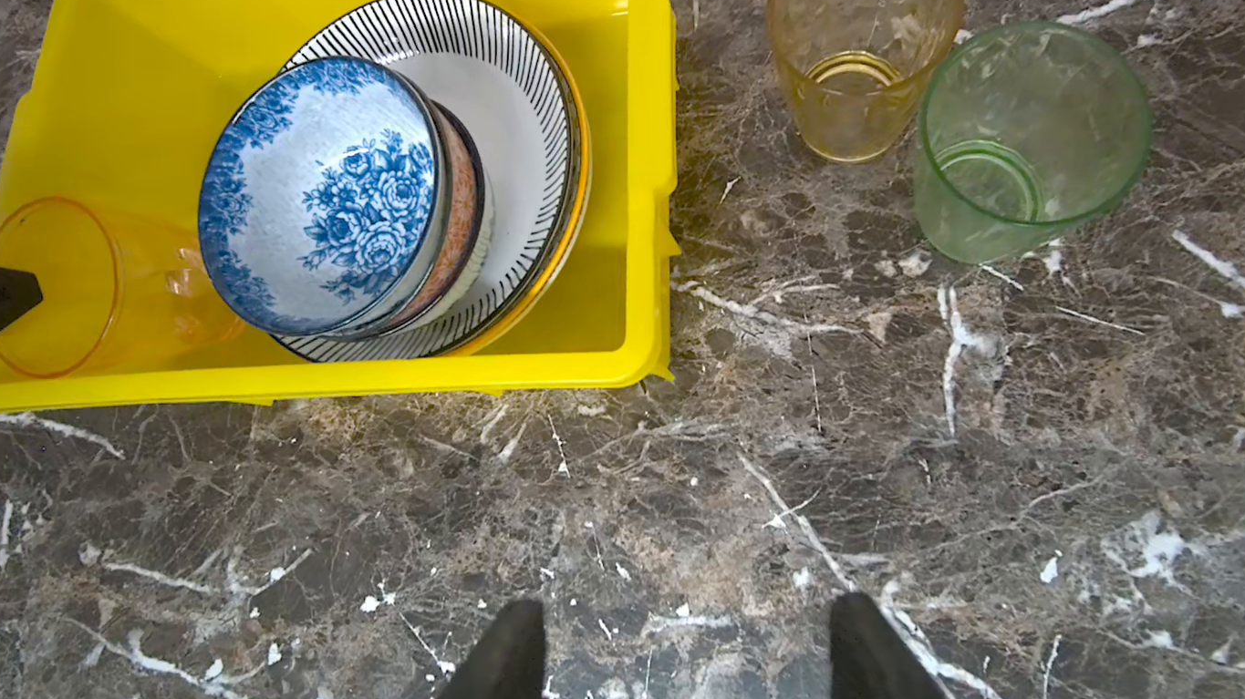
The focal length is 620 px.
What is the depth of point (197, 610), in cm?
36.1
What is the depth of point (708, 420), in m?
0.33
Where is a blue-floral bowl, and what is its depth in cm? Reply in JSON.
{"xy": [320, 219], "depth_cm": 30.8}
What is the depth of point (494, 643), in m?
0.08
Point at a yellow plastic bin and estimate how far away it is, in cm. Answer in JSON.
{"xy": [181, 25], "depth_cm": 39.4}
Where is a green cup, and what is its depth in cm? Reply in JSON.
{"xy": [1032, 154], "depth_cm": 31.8}
